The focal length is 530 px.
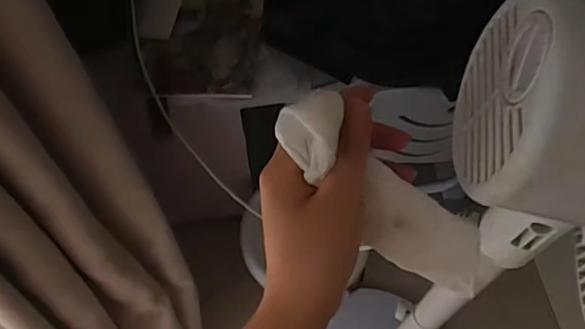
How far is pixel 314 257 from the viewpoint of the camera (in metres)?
0.261

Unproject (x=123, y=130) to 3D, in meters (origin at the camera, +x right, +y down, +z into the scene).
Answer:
(-0.248, -0.050, 0.781)

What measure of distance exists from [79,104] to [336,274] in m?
0.416

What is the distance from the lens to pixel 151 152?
0.803 m

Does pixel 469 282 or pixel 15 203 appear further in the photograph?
pixel 15 203

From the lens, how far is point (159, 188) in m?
0.835

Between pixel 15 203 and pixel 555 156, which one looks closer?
pixel 555 156

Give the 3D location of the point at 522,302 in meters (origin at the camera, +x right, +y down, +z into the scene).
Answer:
(0.528, 0.316, 1.228)

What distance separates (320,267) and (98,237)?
51.7 cm

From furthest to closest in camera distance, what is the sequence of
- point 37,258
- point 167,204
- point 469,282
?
point 167,204 > point 37,258 > point 469,282

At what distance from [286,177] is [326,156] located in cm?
2.5

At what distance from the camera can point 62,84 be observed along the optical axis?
21.39 inches

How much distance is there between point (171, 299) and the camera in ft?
2.995

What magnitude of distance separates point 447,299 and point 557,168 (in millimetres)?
454

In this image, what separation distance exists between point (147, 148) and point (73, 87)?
251mm

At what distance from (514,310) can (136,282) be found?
0.871 meters

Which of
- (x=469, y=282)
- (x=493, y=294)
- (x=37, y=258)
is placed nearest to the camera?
(x=469, y=282)

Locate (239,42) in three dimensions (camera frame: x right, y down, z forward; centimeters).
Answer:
(-7.9, -18.2, 79.3)

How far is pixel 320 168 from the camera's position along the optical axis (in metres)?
0.260

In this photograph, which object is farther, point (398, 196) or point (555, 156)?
point (398, 196)

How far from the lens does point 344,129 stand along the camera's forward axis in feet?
0.867

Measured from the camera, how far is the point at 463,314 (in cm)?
123.1

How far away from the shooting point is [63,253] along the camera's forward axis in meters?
0.649
